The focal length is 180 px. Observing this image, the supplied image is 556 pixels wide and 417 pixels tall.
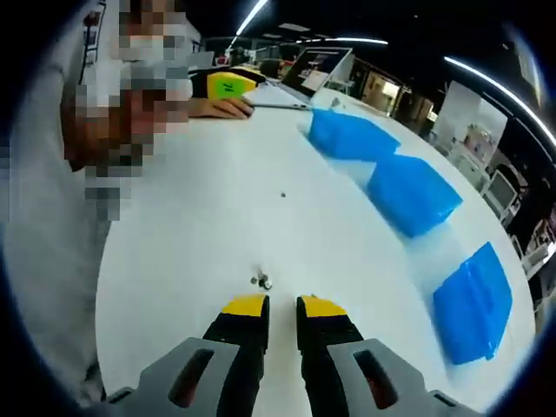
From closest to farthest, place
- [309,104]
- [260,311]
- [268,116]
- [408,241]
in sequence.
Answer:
[260,311], [408,241], [268,116], [309,104]

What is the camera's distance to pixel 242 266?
14.0 centimetres

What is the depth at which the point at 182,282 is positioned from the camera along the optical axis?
0.12 meters

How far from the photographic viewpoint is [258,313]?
83 mm

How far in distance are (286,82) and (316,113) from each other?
49.4cm

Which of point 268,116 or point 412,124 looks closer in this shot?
point 268,116

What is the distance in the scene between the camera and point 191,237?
0.488ft

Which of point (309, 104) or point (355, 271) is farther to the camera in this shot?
point (309, 104)

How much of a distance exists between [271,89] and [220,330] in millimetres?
784

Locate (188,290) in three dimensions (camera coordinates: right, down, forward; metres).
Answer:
(-0.071, 0.061, 0.116)

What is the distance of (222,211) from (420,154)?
0.68 metres

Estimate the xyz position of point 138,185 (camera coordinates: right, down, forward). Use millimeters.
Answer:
(-184, -31, 180)

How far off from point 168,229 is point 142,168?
0.443ft

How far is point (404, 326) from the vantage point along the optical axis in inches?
4.47

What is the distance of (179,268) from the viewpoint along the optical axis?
126mm

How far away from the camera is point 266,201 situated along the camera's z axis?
0.20m

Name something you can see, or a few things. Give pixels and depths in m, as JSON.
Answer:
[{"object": "bench", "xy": [200, 226], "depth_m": 0.159}, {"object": "tiny resistor", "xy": [261, 281], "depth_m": 0.134}]

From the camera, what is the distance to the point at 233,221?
0.17 meters
